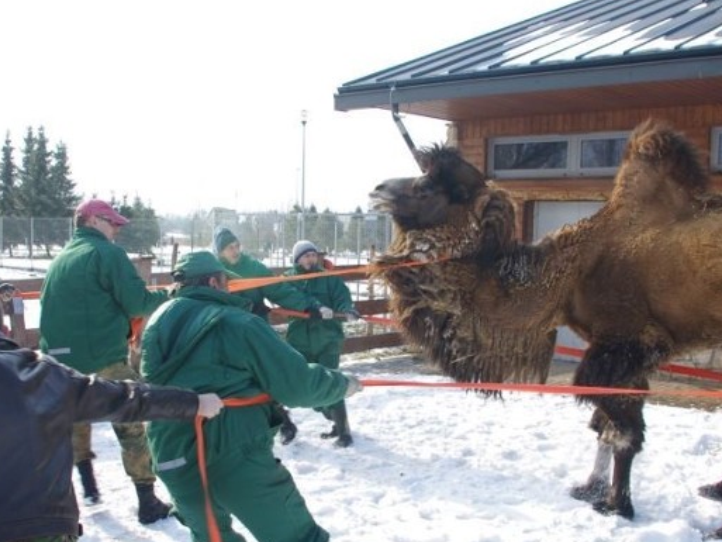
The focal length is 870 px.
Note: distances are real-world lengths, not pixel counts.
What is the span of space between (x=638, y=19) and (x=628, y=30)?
2.55ft

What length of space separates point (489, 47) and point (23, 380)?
31.0 ft

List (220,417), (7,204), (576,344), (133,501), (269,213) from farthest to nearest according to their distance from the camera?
1. (7,204)
2. (269,213)
3. (576,344)
4. (133,501)
5. (220,417)

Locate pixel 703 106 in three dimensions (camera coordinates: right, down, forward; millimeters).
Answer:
(3792, -1820, 10060)

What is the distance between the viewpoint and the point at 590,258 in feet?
18.0

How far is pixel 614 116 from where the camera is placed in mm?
10561

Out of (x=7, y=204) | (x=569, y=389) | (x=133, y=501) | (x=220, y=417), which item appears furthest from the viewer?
(x=7, y=204)

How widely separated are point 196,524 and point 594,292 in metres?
2.97

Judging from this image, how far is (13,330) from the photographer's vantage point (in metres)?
8.39

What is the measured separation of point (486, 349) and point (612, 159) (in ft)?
19.7

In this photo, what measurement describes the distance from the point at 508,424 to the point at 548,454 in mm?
1006

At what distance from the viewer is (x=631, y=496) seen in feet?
18.9

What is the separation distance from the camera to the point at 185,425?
3.42m

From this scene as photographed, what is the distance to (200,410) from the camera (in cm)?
306

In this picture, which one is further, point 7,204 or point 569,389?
point 7,204

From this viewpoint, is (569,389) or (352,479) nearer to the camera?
(569,389)

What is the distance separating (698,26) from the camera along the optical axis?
30.0ft

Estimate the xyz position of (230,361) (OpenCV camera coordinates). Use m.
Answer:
(-0.52, 0.36, 3.44)

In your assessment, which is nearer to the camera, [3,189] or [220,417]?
[220,417]

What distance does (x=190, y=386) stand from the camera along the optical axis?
3423 millimetres

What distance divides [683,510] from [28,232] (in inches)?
1117

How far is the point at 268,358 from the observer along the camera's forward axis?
3.42m

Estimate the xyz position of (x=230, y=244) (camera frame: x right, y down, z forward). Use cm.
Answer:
(-110, -22, 728)
